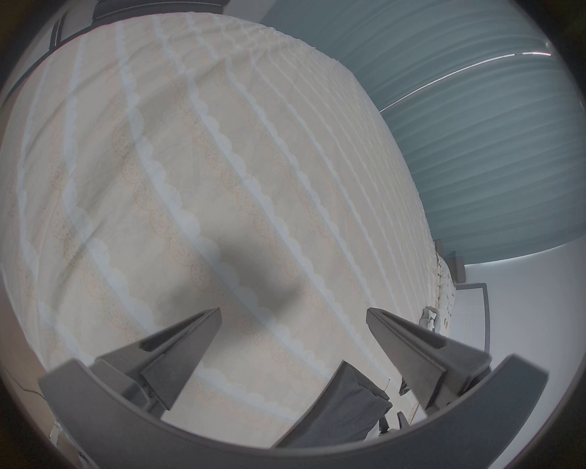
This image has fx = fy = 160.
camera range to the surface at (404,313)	38.7 centimeters
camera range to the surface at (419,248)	60.8 centimeters
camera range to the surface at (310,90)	28.8 centimeters
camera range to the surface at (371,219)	31.9 centimeters
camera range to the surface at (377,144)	49.0 centimeters
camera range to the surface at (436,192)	106.8 centimeters
